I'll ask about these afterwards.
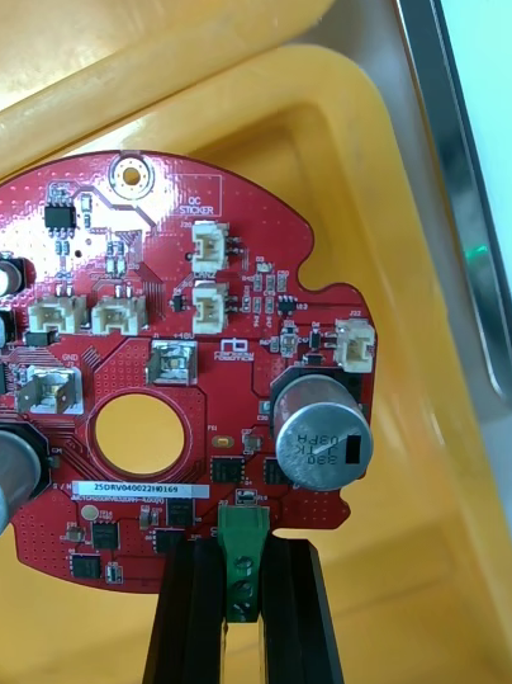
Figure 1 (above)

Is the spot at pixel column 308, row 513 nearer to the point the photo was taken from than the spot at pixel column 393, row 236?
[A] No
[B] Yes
B
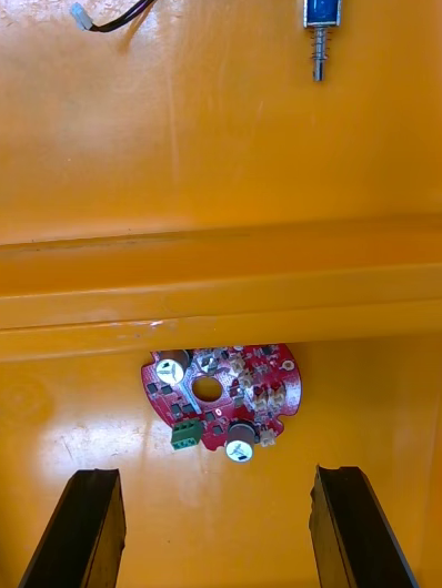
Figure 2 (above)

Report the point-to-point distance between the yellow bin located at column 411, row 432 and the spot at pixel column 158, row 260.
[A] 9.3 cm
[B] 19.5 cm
B
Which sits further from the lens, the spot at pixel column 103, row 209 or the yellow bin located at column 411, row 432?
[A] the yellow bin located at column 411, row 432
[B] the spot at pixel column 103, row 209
A
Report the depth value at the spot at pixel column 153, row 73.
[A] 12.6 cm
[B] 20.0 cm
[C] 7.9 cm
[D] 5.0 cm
B
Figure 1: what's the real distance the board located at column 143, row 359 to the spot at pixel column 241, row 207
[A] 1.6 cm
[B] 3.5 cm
B
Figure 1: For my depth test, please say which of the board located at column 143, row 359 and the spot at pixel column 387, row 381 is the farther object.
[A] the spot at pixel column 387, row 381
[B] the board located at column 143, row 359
A
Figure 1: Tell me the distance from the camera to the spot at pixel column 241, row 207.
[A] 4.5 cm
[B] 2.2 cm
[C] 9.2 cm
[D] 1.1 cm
C
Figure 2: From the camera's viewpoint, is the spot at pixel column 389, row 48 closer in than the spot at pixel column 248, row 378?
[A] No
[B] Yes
B
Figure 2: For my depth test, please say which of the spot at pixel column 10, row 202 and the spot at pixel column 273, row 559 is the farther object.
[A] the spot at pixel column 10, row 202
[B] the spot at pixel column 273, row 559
B
